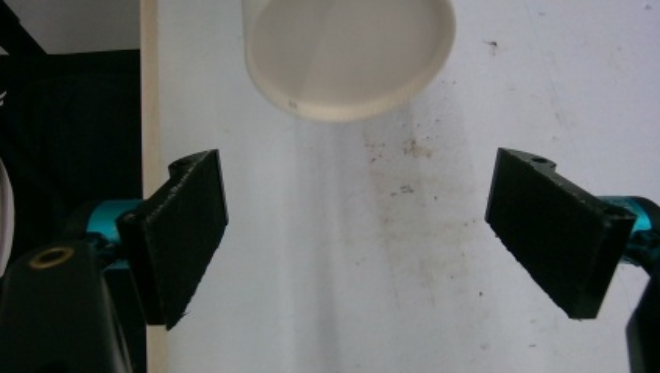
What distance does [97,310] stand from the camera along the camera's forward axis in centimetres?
5.2

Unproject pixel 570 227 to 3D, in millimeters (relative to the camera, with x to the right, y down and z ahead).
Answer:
(53, 9, 74)

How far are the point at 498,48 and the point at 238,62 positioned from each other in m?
0.21

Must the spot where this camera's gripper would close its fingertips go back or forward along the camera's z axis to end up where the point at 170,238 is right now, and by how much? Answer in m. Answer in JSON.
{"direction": "back", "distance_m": 0.038}

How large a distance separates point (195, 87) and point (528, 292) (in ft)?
0.89

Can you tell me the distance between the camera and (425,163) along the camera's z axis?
0.24 metres

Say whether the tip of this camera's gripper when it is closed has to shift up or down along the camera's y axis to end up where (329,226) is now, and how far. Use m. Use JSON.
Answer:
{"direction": "down", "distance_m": 0.020}

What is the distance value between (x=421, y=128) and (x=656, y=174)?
18.4 cm

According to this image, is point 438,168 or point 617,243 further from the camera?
point 438,168

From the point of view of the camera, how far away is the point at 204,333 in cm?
20.2

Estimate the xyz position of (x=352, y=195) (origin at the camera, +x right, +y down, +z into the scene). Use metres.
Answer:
(0.016, 0.006, 0.231)

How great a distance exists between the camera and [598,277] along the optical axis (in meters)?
0.07

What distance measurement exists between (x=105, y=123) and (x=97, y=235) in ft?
1.17

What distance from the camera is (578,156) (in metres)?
0.25

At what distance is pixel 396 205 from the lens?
23.2 cm

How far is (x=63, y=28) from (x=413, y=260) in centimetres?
114.9

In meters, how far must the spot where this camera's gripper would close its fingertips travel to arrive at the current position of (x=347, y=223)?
0.12

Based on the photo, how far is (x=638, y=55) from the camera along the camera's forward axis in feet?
0.93

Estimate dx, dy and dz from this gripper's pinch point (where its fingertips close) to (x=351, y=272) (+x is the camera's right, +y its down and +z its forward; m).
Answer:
(0.005, 0.050, 0.106)

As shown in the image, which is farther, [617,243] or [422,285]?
[422,285]

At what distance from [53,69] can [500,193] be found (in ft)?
1.76

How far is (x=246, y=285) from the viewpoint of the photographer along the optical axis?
0.692 feet

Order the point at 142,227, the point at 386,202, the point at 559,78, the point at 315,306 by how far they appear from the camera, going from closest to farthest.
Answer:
the point at 142,227 → the point at 315,306 → the point at 386,202 → the point at 559,78

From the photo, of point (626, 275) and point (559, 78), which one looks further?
point (559, 78)

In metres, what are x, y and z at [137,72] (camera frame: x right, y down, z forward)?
(-0.243, -0.144, 0.426)

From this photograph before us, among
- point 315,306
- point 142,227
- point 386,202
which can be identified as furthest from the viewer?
point 386,202

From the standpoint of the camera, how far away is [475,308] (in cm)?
21.9
